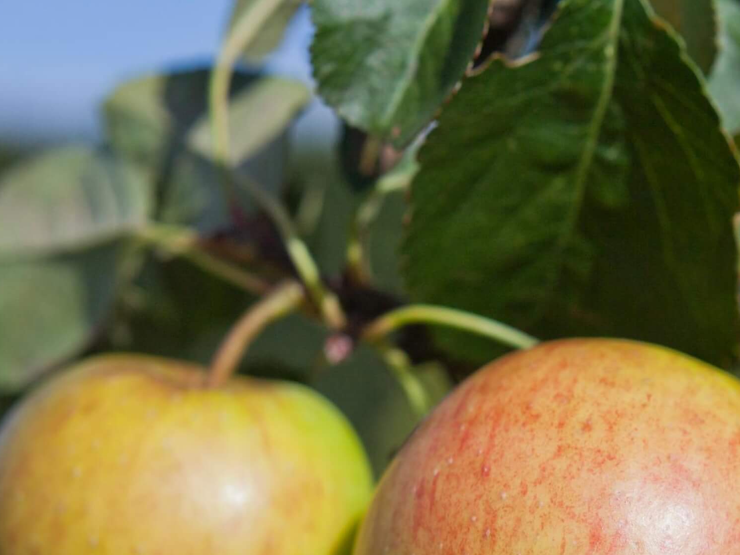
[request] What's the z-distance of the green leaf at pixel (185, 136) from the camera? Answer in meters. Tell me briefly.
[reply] Estimated at 0.346 m.
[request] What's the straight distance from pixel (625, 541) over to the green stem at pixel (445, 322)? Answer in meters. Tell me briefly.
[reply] 0.062 m or so.
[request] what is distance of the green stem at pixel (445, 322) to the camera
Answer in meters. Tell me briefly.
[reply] 0.258 m or so.
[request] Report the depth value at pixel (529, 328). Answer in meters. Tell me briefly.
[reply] I'd estimate 0.255 m.
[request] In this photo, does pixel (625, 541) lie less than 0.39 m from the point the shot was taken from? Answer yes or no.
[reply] yes
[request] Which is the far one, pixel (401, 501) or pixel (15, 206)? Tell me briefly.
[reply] Probably pixel (15, 206).
